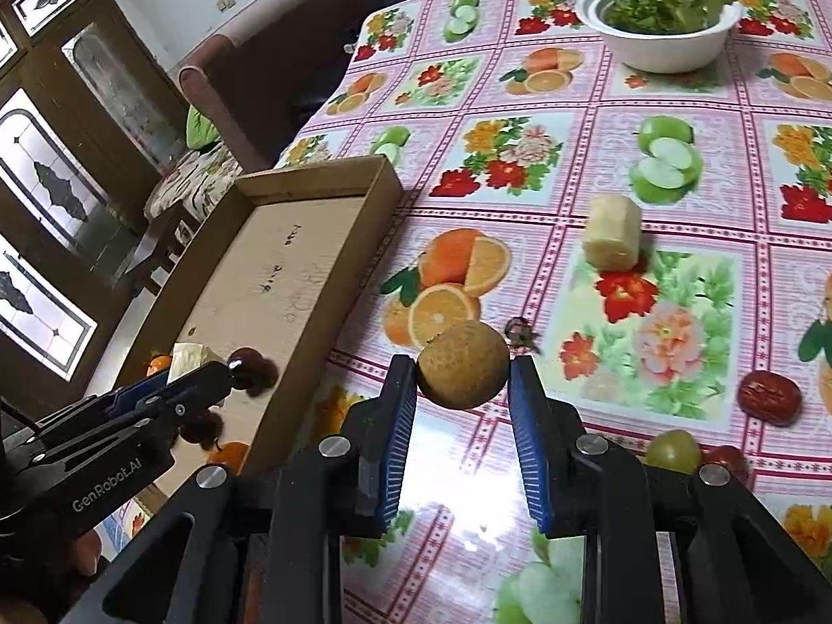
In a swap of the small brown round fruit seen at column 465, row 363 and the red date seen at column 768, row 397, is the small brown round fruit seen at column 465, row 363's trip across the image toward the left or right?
right
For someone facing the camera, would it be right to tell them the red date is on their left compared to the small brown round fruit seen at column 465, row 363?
yes
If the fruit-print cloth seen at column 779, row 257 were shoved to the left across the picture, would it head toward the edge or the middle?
the middle
